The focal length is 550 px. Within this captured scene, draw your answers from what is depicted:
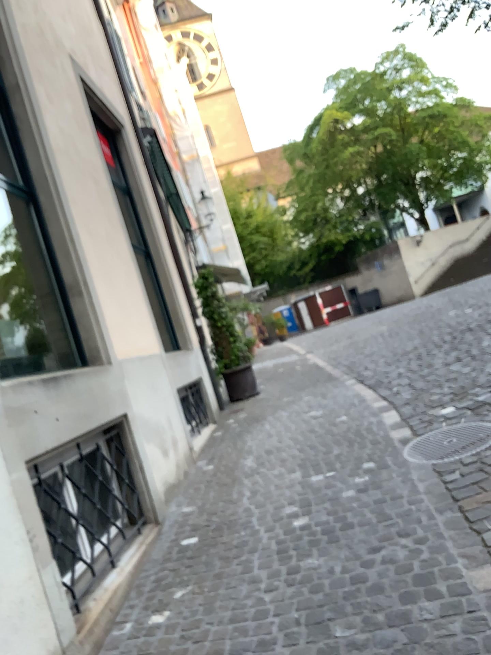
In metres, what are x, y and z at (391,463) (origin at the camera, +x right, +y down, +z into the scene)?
(1.03, 0.98, 3.95)

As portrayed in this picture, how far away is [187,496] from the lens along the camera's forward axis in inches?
176

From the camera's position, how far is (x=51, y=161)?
4.19 meters

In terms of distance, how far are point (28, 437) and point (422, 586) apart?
1913 mm

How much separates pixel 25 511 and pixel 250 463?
8.67 ft

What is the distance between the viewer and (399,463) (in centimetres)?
391

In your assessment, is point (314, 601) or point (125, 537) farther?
point (125, 537)

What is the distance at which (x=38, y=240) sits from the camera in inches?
167

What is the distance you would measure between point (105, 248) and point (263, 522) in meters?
2.68

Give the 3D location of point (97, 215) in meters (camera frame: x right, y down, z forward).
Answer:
(-1.32, -0.98, 4.91)

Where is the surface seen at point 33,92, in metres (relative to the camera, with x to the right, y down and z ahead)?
(-1.66, -1.82, 4.31)

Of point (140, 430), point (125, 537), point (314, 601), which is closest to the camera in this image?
point (314, 601)

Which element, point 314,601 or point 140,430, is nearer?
point 314,601

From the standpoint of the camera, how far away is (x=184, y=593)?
2959 mm

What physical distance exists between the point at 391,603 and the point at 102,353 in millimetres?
2627

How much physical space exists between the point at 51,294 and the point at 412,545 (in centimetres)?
310

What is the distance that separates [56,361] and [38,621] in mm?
2241

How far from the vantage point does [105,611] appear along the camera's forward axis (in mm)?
2936

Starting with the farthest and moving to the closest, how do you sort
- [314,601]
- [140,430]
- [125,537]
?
1. [140,430]
2. [125,537]
3. [314,601]

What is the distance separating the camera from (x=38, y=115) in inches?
168

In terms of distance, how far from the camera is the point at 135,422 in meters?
4.26

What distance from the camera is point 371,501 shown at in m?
3.38
